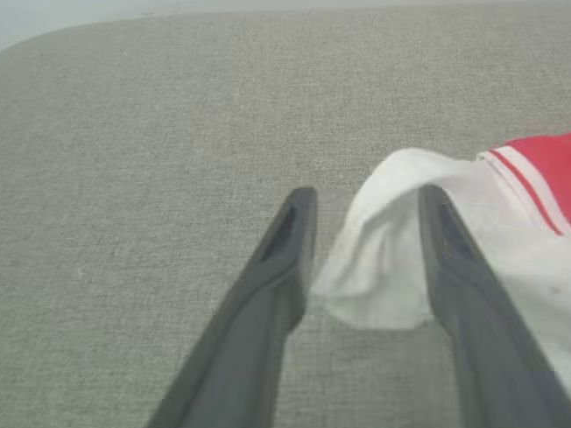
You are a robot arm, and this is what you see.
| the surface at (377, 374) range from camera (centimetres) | 16.6 |
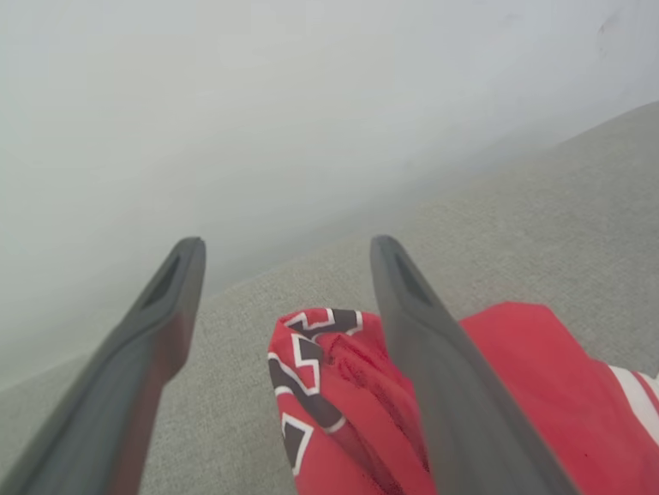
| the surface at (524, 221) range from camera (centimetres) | 34.9 |
